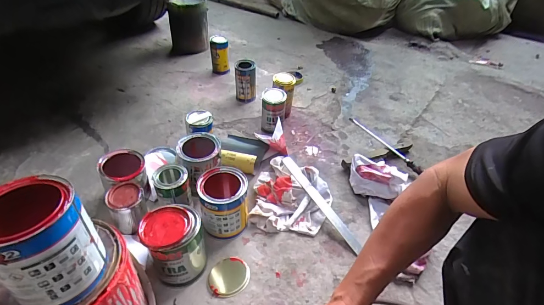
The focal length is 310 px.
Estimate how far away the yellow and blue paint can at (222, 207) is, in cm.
70.2
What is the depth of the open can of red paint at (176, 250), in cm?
60.8
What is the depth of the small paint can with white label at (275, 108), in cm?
98.8
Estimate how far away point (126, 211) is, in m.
0.66
